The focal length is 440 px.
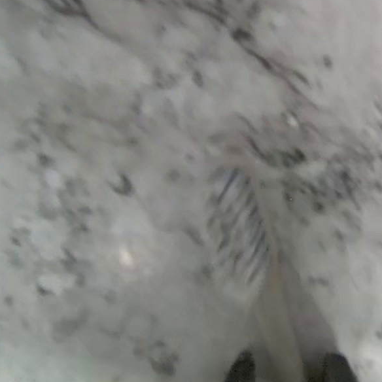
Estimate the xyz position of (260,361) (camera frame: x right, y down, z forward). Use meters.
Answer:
(0.014, 0.029, 0.086)

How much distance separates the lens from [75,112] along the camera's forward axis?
7.6 centimetres

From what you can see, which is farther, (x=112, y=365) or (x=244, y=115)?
(x=112, y=365)

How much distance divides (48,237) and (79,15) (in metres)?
0.04

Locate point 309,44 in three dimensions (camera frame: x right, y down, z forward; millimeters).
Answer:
(18, -21, 63)

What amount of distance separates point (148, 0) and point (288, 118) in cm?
2.7

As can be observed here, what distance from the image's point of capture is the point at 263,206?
75mm

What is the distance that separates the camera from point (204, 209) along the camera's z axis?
3.04 inches

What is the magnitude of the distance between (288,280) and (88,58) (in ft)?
0.16

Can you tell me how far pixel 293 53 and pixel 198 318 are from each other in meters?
0.05

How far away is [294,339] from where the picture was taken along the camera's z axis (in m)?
0.08

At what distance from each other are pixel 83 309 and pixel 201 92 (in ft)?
0.15

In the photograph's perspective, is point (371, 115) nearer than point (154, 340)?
Yes

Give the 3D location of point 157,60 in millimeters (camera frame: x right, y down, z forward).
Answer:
(-5, -19, 70)

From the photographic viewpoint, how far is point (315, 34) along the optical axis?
63mm

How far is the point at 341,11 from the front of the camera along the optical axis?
60 millimetres

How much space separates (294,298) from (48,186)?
1.83 inches

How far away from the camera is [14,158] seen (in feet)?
0.27

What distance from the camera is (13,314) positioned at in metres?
0.09

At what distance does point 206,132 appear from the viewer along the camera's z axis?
0.237 ft
